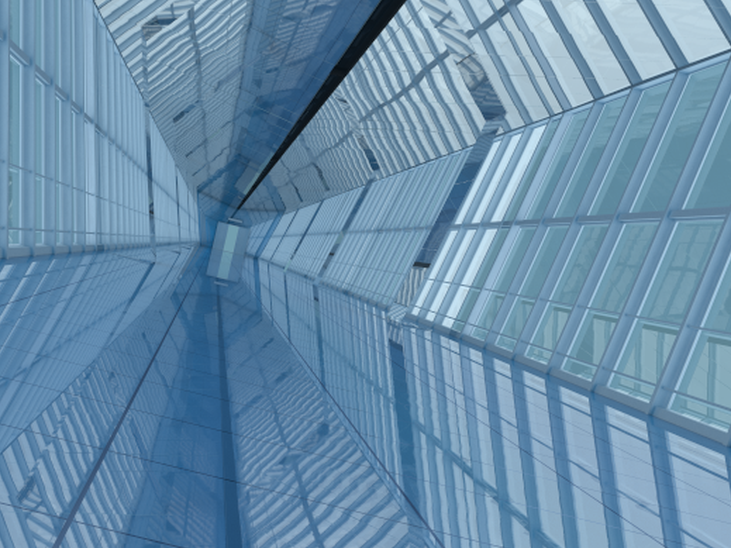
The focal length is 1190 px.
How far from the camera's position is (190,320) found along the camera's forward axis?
1066cm

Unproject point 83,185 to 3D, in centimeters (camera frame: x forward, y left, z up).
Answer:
(2084, 477, 140)

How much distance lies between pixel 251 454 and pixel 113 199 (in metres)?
19.3

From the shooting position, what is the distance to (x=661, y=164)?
113ft

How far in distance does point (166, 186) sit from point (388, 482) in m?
38.3

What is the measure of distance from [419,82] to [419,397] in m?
11.9

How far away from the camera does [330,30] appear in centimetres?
1607

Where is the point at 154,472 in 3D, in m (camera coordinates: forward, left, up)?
(3.86, 0.62, -0.54)

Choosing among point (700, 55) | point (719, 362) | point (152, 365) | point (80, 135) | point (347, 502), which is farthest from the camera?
point (719, 362)

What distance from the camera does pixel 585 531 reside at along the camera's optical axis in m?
4.89

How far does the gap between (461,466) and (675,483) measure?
2.07m

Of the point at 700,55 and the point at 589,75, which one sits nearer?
the point at 700,55

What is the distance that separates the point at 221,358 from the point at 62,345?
1.65m

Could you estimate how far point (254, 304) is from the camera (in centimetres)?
1657

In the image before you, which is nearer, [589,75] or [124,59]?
[589,75]

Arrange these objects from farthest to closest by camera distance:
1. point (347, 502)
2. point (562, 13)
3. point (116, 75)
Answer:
point (116, 75) > point (562, 13) > point (347, 502)

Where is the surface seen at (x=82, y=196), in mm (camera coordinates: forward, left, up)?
(20875, 4794, 1214)

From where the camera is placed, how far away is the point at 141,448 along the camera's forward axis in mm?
4184

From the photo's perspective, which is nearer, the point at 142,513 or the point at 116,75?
the point at 142,513

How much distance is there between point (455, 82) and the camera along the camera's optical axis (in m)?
19.9

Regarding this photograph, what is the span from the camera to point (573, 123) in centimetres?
4003

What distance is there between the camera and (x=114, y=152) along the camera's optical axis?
23369 mm

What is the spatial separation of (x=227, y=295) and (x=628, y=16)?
7.00 metres
